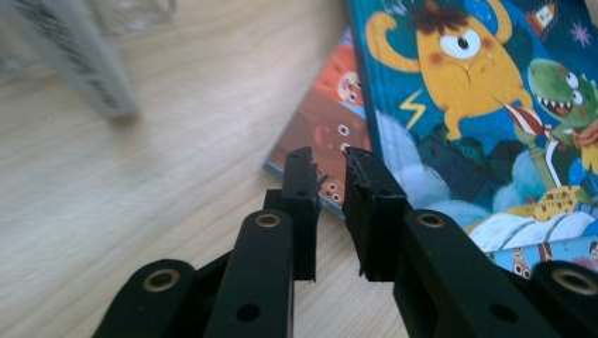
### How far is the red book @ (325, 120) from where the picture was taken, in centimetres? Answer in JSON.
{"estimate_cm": 15.3}

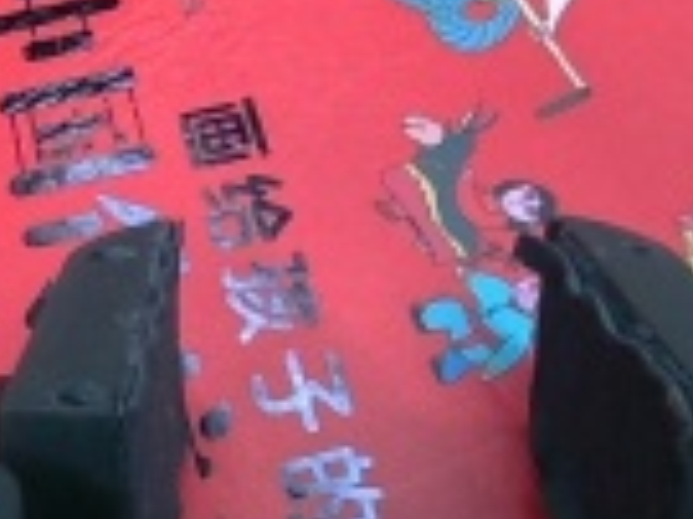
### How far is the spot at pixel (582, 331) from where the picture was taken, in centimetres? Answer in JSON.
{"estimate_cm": 8.4}

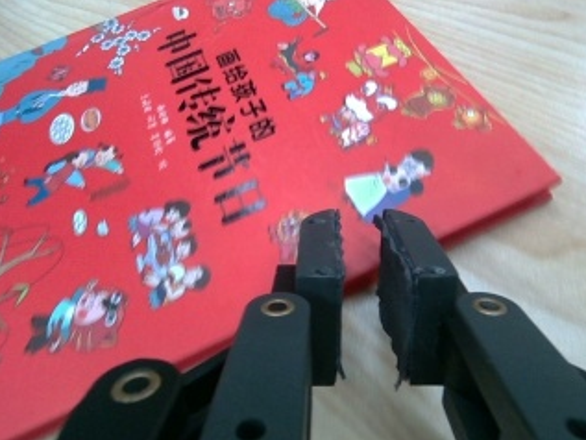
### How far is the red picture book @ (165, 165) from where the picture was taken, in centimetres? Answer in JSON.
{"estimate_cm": 14.6}

